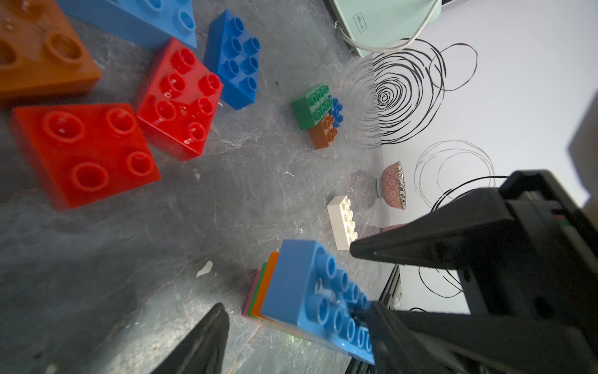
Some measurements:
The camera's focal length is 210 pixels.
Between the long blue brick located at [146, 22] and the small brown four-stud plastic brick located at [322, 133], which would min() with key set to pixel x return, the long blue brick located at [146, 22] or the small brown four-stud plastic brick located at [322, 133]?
the long blue brick
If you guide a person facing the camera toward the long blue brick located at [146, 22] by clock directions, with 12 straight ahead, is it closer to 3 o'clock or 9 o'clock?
3 o'clock
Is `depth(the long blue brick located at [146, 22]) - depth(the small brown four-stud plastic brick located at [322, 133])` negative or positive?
negative
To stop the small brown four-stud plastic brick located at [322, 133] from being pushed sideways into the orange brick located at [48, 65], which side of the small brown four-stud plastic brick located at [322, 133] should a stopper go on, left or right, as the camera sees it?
left
